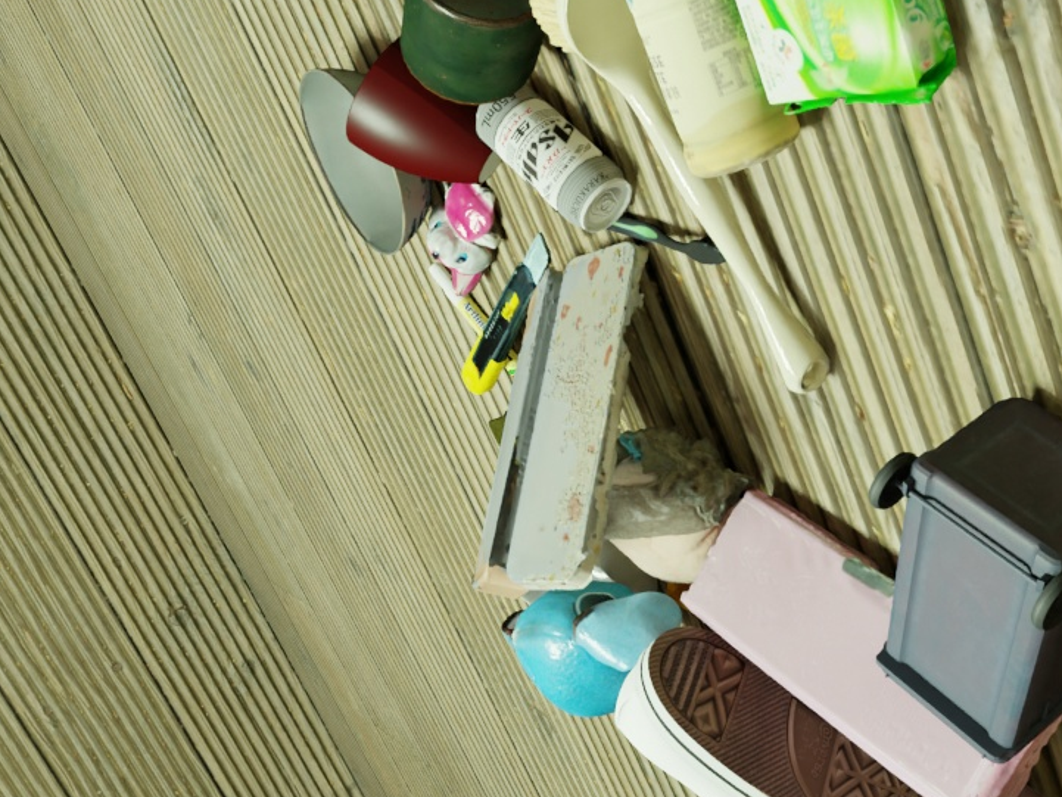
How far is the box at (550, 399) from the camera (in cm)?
85.4
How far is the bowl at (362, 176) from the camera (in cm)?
100.7
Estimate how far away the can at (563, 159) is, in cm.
81.9
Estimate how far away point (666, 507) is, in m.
0.86
